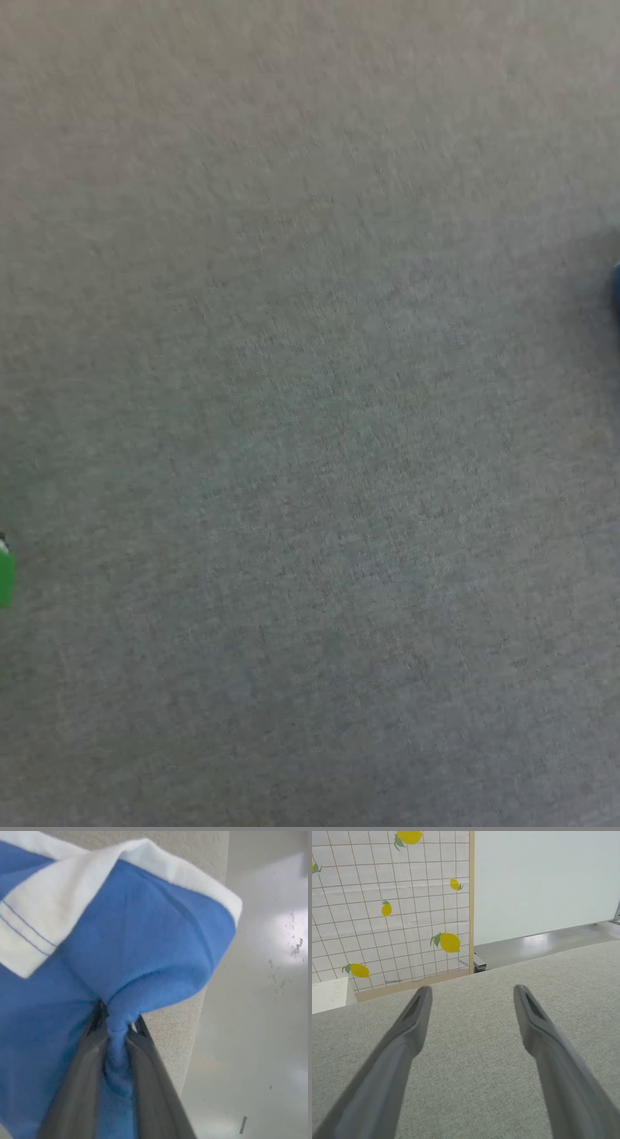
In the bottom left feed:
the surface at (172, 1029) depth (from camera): 9 inches
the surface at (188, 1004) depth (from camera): 10 inches
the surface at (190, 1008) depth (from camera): 10 inches
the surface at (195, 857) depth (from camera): 9 inches
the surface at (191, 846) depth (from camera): 9 inches
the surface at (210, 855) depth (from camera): 10 inches
